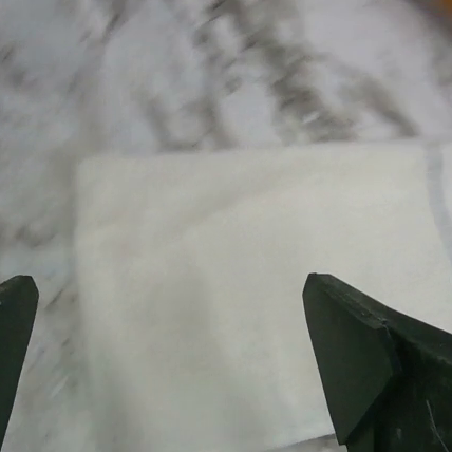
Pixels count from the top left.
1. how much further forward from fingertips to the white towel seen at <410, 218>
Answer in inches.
4.4
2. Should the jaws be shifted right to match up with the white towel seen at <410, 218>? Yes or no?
yes
